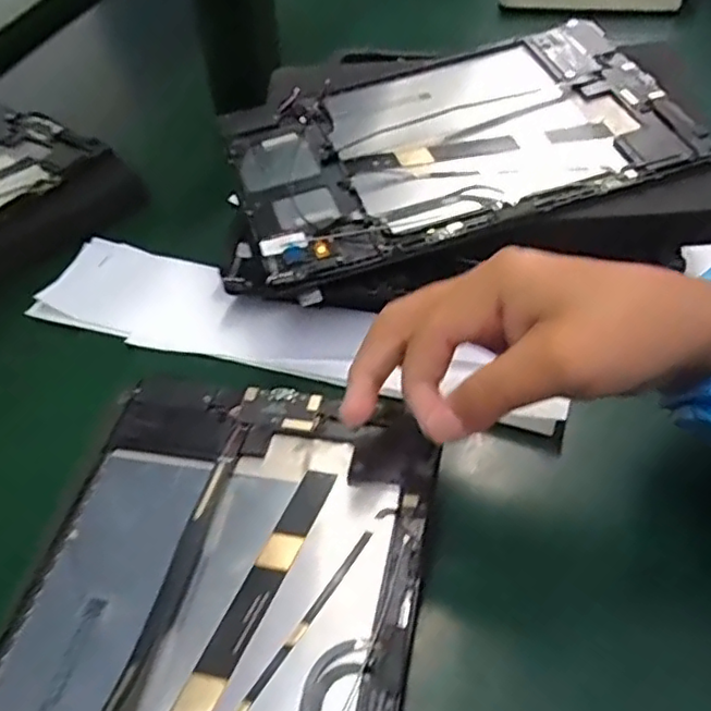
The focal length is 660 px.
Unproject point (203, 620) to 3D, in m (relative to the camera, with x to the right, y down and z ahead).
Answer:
(-0.057, 0.100, 0.233)

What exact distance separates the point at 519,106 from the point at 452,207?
0.092 metres

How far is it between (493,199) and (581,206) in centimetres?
4.3

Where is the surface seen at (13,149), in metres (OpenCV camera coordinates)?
(-0.254, -0.147, 0.512)

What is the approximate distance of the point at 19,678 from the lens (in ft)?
0.719

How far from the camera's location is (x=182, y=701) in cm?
21.2

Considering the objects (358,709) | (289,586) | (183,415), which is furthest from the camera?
(183,415)

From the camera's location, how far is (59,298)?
40.1 cm

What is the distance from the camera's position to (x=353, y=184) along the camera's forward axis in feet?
1.208

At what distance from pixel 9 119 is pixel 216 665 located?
0.486m

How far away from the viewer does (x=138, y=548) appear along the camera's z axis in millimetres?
257

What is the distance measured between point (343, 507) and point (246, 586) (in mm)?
50

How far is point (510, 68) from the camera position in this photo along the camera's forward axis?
42.4 cm

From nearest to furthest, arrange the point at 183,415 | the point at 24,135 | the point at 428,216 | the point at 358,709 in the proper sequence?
the point at 358,709 → the point at 183,415 → the point at 428,216 → the point at 24,135

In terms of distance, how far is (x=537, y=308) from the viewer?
0.215 metres

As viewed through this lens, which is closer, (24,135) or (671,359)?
(671,359)

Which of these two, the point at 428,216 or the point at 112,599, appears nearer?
the point at 112,599

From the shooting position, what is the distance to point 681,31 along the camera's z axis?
0.635 m

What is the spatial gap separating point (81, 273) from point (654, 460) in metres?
0.343

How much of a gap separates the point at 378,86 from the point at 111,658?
348 millimetres

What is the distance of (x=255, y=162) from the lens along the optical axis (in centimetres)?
38.8

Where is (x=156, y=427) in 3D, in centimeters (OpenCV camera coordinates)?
(-9.2, 3.5, 29.9)

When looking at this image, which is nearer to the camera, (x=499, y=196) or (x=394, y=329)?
(x=394, y=329)
